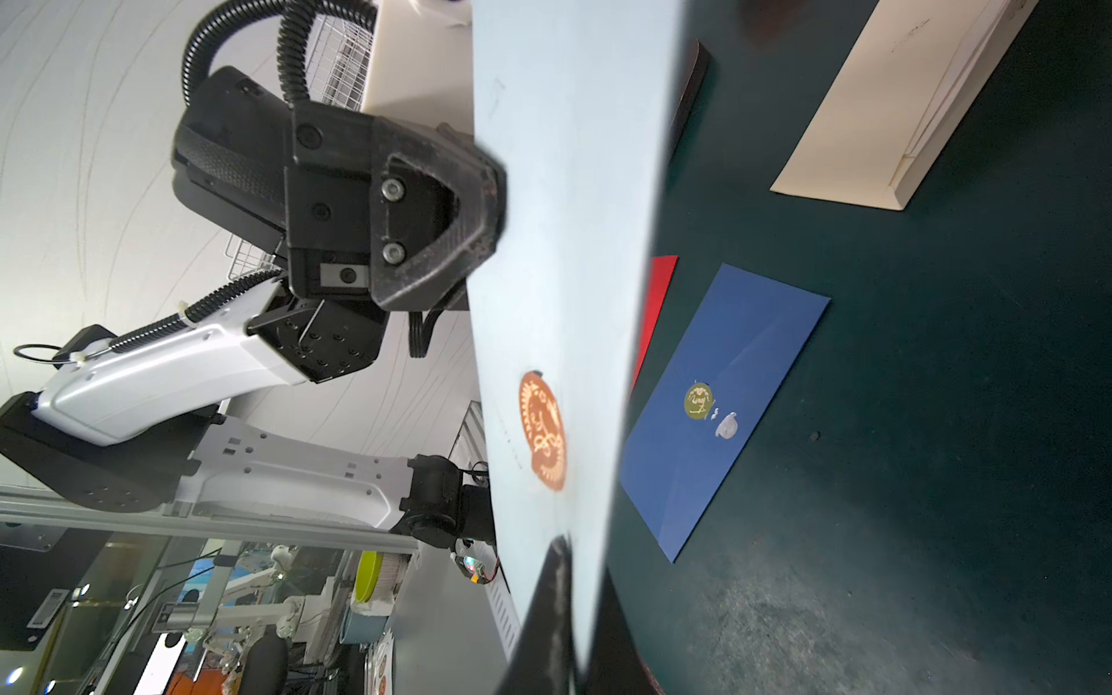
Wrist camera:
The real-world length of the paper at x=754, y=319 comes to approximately 213 millimeters.
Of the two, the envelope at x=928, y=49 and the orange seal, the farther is the envelope.
